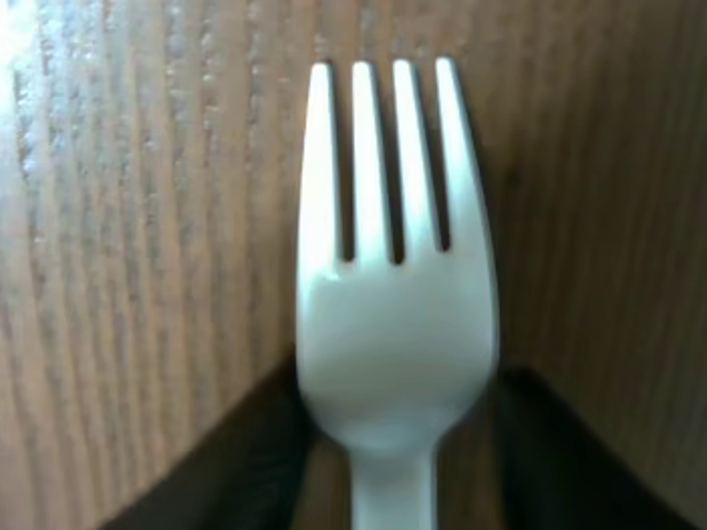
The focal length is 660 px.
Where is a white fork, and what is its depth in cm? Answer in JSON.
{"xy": [397, 321], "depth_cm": 8.6}
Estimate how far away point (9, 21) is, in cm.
7.3
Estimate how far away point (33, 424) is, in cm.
9.1
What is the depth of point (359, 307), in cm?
8.6
